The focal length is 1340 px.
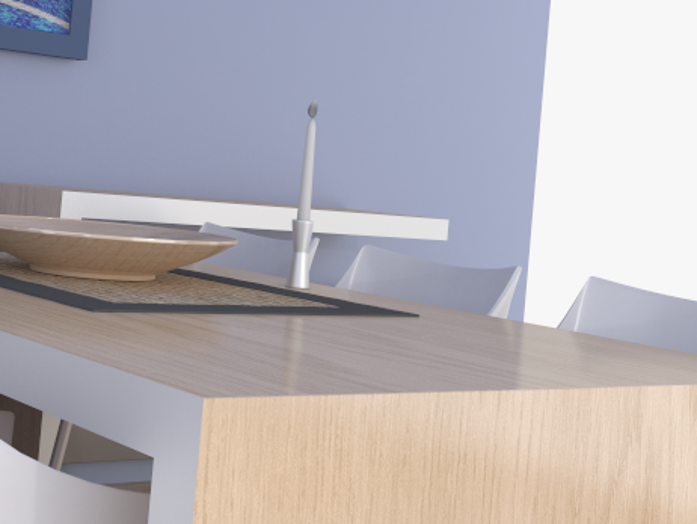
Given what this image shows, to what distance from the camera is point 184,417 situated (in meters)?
1.18

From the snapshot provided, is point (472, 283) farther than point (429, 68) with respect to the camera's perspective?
No

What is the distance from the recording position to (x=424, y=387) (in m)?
1.37

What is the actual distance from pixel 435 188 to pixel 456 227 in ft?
0.56

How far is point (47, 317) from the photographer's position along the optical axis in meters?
1.62

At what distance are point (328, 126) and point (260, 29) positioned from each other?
405 millimetres

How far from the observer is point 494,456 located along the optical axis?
1.41m

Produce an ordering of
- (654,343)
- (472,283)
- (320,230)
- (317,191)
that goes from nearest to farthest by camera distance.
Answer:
1. (654,343)
2. (472,283)
3. (320,230)
4. (317,191)

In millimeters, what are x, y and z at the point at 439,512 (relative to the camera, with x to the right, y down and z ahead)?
(88, 246, 1364)

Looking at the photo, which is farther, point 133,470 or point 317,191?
point 317,191

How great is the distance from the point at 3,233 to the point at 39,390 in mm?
755

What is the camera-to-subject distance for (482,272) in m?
2.68

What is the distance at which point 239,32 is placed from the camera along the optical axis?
157 inches

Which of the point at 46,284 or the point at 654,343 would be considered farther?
the point at 654,343

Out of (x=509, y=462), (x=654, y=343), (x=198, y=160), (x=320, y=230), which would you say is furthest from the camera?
(x=198, y=160)

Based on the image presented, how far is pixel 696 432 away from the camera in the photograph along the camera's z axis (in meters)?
1.63

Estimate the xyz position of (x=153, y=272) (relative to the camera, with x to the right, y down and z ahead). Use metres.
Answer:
(-0.33, 0.02, 2.23)

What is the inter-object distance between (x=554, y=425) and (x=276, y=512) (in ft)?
1.22

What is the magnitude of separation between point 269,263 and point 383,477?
6.22ft

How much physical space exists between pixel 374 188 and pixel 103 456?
4.24 ft

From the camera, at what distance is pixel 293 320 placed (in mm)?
1878

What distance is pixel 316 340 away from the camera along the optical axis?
65.8 inches

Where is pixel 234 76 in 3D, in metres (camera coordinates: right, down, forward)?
(-0.34, -0.56, 4.00)
